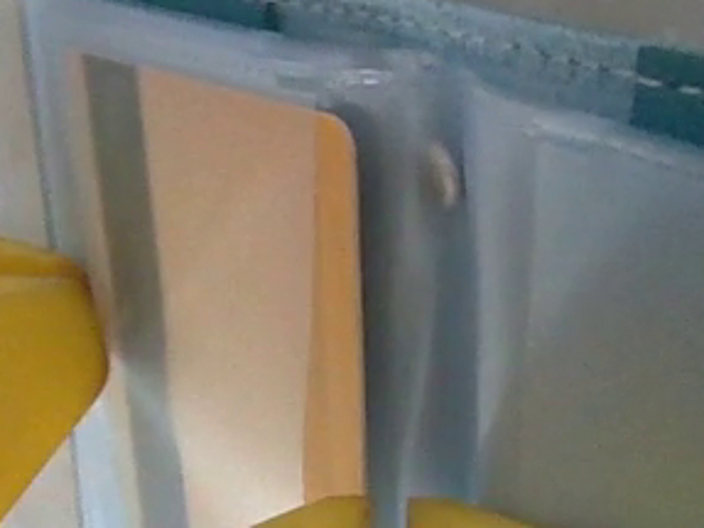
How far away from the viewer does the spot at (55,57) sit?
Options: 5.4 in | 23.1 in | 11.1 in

5.4 in

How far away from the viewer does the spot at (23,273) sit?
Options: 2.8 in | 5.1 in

5.1 in

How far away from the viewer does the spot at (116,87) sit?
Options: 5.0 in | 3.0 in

5.0 in

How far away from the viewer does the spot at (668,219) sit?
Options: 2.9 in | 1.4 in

2.9 in

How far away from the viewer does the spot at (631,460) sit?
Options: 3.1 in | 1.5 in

3.1 in

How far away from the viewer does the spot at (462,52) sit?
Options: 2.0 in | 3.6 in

3.6 in

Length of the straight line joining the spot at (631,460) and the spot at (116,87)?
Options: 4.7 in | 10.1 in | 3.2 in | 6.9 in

3.2 in

